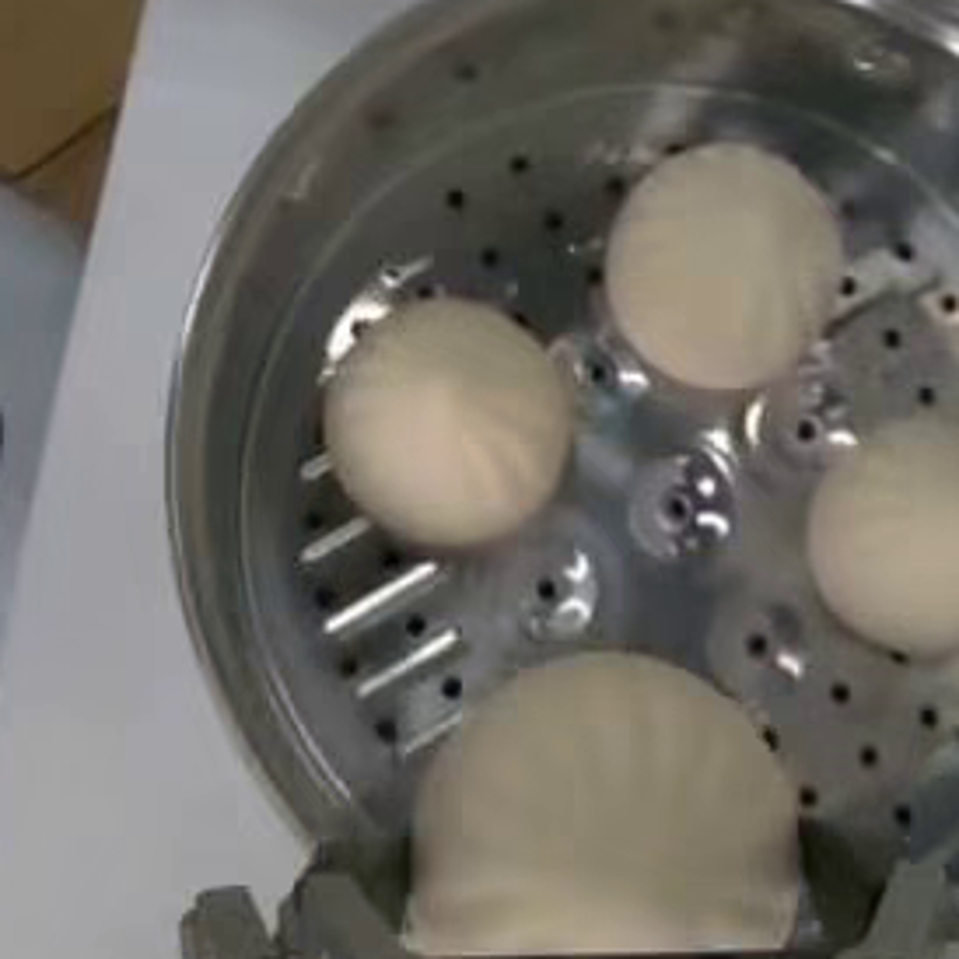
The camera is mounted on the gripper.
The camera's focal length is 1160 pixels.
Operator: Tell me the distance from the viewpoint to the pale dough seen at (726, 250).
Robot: About 35.1cm.
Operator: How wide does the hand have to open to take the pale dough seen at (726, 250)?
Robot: About 7.3cm.
